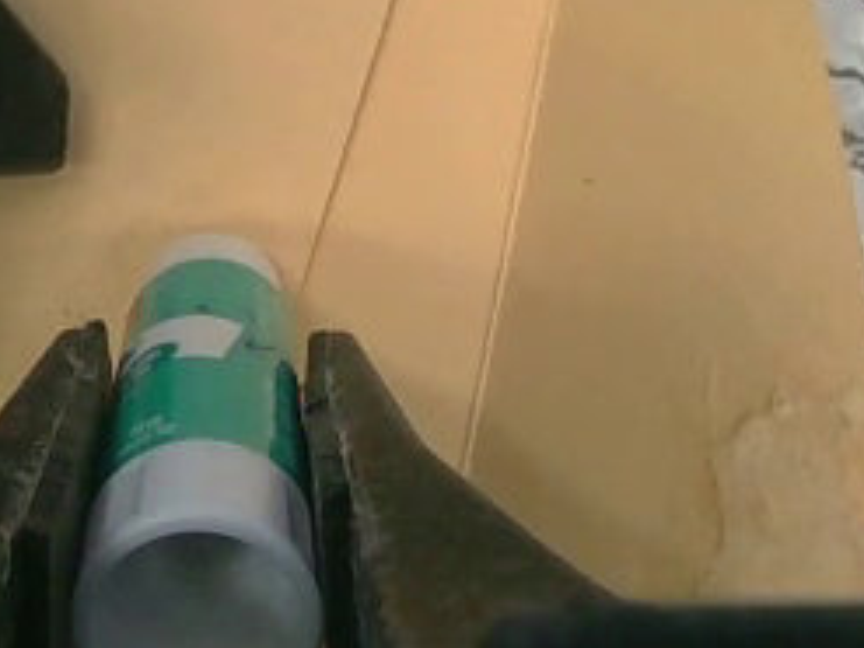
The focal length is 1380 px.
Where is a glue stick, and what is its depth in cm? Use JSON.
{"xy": [194, 590], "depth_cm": 10.8}
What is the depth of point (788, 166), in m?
0.179
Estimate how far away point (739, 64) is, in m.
0.179
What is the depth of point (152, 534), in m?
0.106
